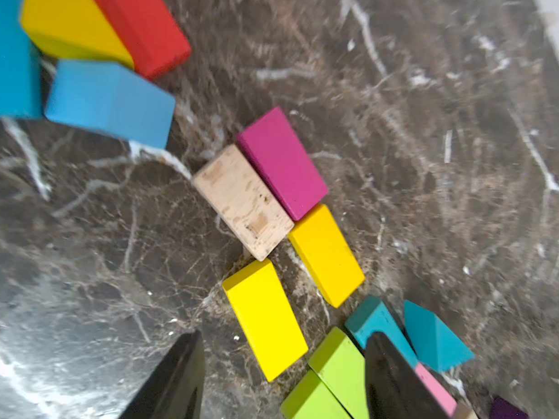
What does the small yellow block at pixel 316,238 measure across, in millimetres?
Somewhere near 31 mm.
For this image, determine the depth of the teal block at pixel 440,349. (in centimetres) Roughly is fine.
Depth: 22 cm.
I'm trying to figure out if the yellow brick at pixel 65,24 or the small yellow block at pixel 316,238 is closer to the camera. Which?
The yellow brick, it seems.
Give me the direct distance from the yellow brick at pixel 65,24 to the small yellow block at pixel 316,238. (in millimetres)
My estimate is 162 mm.
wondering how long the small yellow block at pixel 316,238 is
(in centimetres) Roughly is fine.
It comes to about 6 cm.
